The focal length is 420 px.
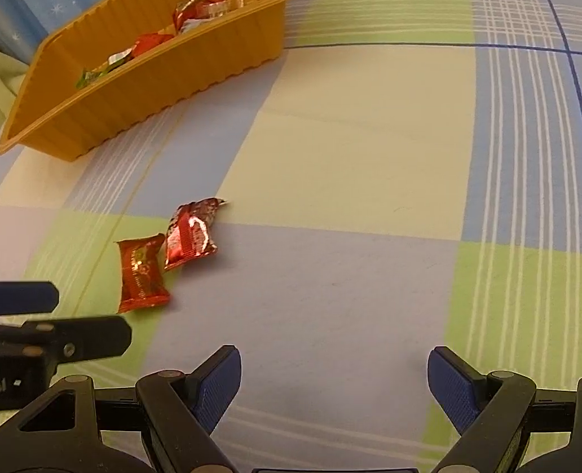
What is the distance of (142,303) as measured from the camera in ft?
0.73

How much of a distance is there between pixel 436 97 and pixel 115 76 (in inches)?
8.66

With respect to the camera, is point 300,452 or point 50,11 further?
point 50,11

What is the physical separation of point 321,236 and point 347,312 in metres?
0.05

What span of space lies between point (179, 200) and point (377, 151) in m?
0.13

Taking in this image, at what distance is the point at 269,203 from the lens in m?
0.25

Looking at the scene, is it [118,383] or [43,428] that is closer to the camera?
[43,428]

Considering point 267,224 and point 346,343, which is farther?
point 267,224

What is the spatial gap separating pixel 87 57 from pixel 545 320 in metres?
0.50

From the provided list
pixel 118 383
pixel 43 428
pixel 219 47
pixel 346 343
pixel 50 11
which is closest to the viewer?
pixel 43 428

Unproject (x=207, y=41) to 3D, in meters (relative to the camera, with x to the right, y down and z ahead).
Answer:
(-0.063, -0.141, 0.280)

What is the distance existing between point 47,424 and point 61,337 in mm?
88

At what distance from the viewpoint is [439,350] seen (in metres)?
0.13

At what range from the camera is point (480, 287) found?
180 mm

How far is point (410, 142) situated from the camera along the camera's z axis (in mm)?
240

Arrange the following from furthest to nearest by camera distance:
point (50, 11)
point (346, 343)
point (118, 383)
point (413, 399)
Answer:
point (50, 11) → point (118, 383) → point (346, 343) → point (413, 399)

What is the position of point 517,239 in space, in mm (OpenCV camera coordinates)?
(111, 1, 187)

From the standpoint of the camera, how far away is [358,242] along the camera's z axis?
21.4cm

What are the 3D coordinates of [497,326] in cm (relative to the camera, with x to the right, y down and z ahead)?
(9.1, 4.0, 16.8)

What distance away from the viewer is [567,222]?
182mm

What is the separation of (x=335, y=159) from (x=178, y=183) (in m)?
0.11

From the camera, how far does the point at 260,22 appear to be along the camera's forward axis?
0.28 metres

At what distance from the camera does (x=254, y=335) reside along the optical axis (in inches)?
7.99
